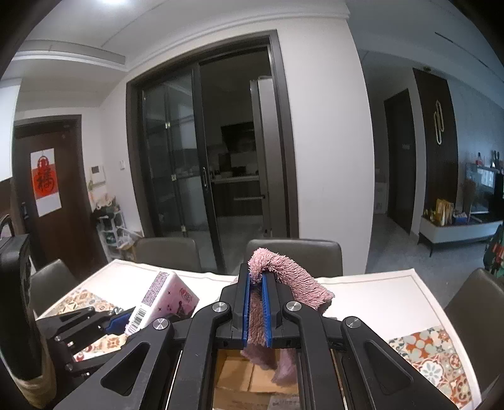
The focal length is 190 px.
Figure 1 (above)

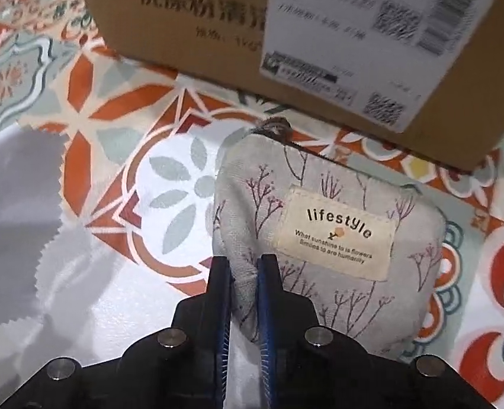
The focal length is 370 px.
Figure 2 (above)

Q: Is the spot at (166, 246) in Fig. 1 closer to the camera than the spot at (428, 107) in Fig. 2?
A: No.
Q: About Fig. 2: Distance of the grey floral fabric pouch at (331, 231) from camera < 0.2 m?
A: Yes.
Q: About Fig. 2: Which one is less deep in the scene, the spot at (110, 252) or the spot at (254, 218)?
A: The spot at (254, 218).
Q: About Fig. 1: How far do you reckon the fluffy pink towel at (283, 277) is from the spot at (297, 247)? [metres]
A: 0.57 m.
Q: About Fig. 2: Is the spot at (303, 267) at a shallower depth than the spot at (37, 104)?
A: Yes.
